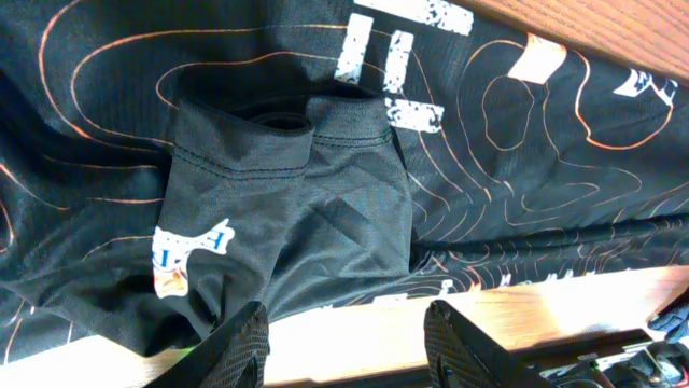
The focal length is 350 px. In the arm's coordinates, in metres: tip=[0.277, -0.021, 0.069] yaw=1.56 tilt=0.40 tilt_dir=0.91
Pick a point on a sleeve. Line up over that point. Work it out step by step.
Sleeve: pixel (291, 204)
Spot straight below the gripper: (298, 191)
Error right in the picture ≈ -0.003 m
Error up in the picture ≈ -0.011 m
Picture right, in the arm's axes = (cos(yaw), sin(yaw)) = (cos(1.56), sin(1.56)) = (0.011, 1.000)
Picture up, in the arm's axes = (-sin(yaw), cos(yaw)) = (-1.000, 0.011)
Move = error right · picture right + error up · picture up = -0.003 · (0.011, 1.000) + (-0.011) · (-1.000, 0.011) = (0.011, -0.003) m
New position = tip + move = (0.277, -0.021) + (0.011, -0.003) = (0.288, -0.024) m
Length of the move = √(0.011² + (-0.003)²) = 0.011 m
Lined up to begin with (within 0.02 m)? 0.011 < 0.02, so yes
